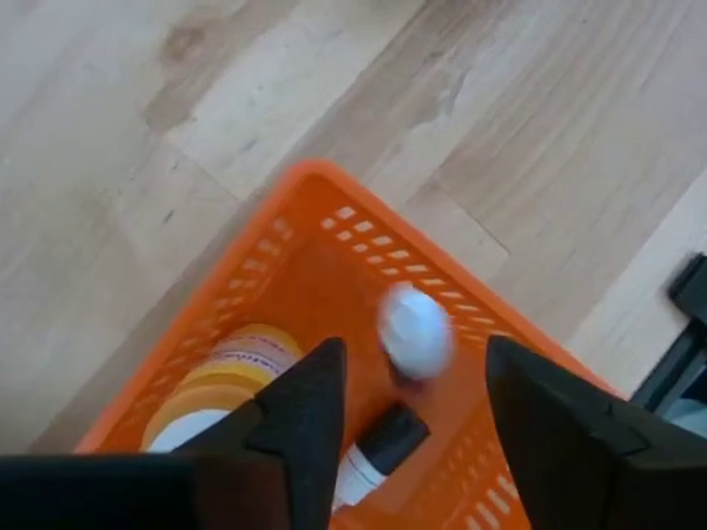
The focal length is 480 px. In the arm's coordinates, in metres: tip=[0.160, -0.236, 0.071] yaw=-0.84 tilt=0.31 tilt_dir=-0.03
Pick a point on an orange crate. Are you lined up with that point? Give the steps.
Orange crate: pixel (321, 242)
Spot straight below the gripper: (354, 295)
Gap right in the image ≈ -0.011 m
Gap up in the image ≈ 0.021 m
Image right, in the arm's axes = (cos(yaw), sin(yaw)) = (cos(-0.84), sin(-0.84)) = (0.667, -0.745)
Image up, in the arm's axes = (-sin(yaw), cos(yaw)) = (0.745, 0.667)
Move = gap right × image right + gap up × image up = -0.011 × (0.667, -0.745) + 0.021 × (0.745, 0.667) = (0.008, 0.022) m
Target = tip + move = (0.160, -0.236) + (0.008, 0.022) = (0.168, -0.214) m
Length of the move = √(0.008² + 0.022²) = 0.023 m
Lined up (within 0.02 m)? 0.023 ≥ 0.02, so no
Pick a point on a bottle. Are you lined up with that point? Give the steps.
Bottle: pixel (377, 452)
Spot straight below the gripper: (354, 295)
Gap right in the image ≈ 0.004 m
Gap up in the image ≈ -0.054 m
Image right, in the arm's axes = (cos(yaw), sin(yaw)) = (cos(-0.84), sin(-0.84)) = (0.667, -0.745)
Image up, in the arm's axes = (-sin(yaw), cos(yaw)) = (0.745, 0.667)
Move = gap right × image right + gap up × image up = 0.004 × (0.667, -0.745) + (-0.054) × (0.745, 0.667) = (-0.038, -0.039) m
Target = tip + move = (0.160, -0.236) + (-0.038, -0.039) = (0.122, -0.275) m
Length of the move = √((-0.038)² + (-0.039)²) = 0.054 m
Lined up (within 0.02 m)? 0.054 ≥ 0.02, so no
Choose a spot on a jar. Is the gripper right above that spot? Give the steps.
Jar: pixel (236, 367)
Spot straight below the gripper: (354, 295)
Gap right in the image ≈ -0.041 m
Gap up in the image ≈ -0.010 m
Image right, in the arm's axes = (cos(yaw), sin(yaw)) = (cos(-0.84), sin(-0.84)) = (0.667, -0.745)
Image up, in the arm's axes = (-sin(yaw), cos(yaw)) = (0.745, 0.667)
Move = gap right × image right + gap up × image up = -0.041 × (0.667, -0.745) + (-0.010) × (0.745, 0.667) = (-0.035, 0.024) m
Target = tip + move = (0.160, -0.236) + (-0.035, 0.024) = (0.125, -0.212) m
Length of the move = √((-0.035)² + 0.024²) = 0.042 m
Lined up (within 0.02 m)? 0.042 ≥ 0.02, so no
